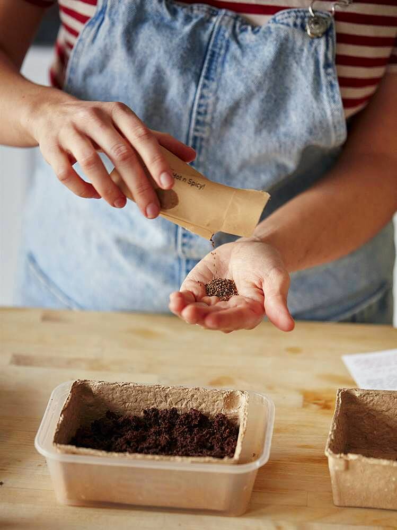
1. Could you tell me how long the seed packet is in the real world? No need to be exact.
14 cm
